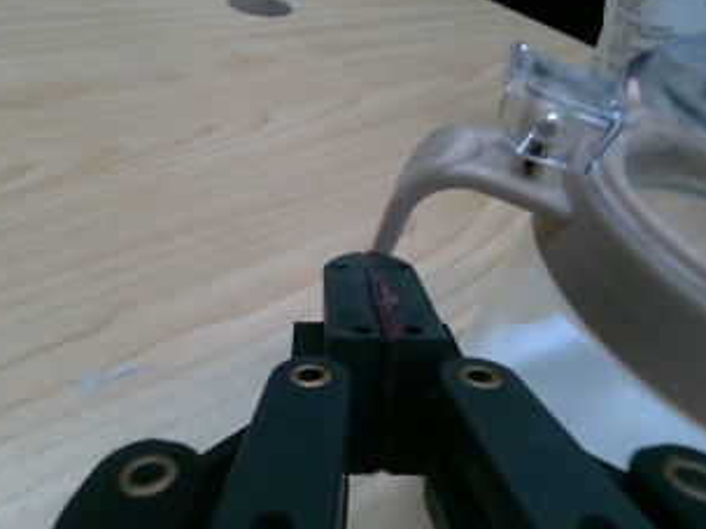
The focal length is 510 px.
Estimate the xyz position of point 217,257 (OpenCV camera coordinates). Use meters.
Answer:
(-0.050, -0.003, 0.184)

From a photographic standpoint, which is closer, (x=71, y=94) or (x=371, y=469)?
(x=371, y=469)

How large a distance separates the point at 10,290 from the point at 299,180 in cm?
12.3

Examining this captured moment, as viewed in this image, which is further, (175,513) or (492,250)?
(492,250)

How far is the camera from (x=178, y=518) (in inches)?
1.99

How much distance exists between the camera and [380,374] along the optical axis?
0.083 m

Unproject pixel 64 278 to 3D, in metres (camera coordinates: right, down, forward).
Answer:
(-0.097, 0.005, 0.163)

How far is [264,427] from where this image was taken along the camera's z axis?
0.062 metres

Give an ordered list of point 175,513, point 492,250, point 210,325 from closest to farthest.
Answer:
point 175,513, point 210,325, point 492,250

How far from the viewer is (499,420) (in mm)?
65

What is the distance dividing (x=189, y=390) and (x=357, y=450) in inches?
3.11

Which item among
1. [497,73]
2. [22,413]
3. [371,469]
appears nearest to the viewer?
[371,469]

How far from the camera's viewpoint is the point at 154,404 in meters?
0.138

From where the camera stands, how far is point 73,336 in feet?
0.485

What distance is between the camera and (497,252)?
0.219 metres

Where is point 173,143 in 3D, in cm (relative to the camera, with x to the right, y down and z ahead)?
(-8.4, -5.7, 23.1)

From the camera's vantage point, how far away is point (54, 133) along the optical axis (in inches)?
8.61

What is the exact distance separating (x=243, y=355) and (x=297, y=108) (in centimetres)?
16.7

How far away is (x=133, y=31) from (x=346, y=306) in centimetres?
30.2

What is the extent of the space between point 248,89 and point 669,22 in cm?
20.3

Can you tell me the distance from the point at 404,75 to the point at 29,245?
254 millimetres

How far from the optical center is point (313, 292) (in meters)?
0.182

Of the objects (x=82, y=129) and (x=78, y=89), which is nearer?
(x=82, y=129)
